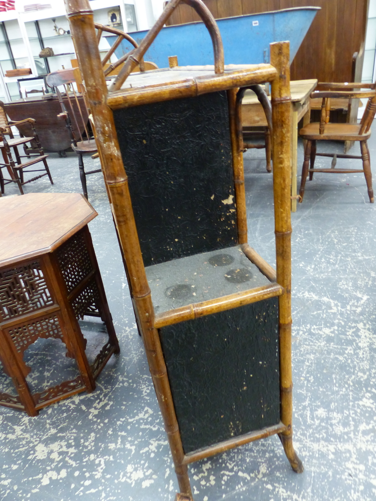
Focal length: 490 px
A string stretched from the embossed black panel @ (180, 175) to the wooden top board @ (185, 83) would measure 0.27 m.
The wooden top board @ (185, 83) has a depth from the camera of 0.82 m.
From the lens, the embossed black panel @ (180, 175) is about 1.06 m away.
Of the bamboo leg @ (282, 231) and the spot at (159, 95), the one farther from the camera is the bamboo leg @ (282, 231).
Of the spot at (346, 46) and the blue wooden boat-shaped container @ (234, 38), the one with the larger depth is the spot at (346, 46).
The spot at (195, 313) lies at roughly 0.97 m from the camera.
